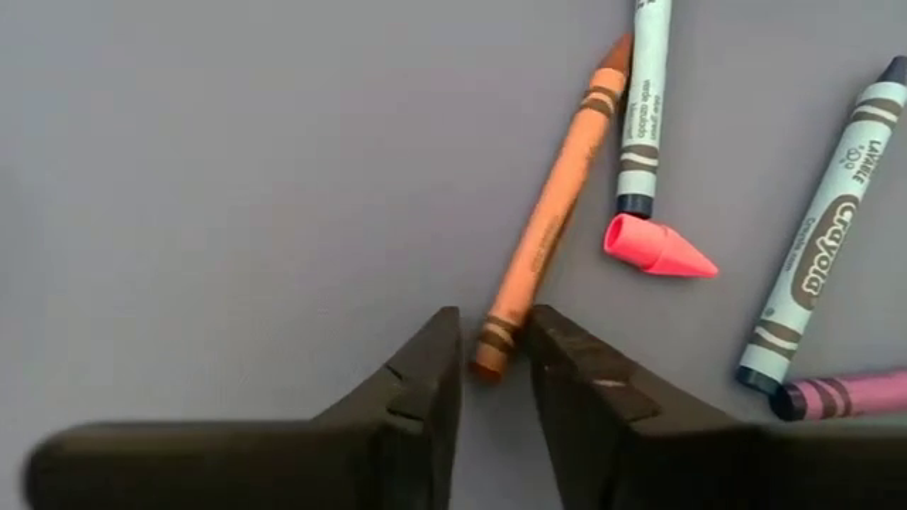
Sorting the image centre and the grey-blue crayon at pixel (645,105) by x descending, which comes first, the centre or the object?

the object

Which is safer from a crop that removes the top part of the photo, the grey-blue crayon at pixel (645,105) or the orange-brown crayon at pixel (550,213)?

the orange-brown crayon

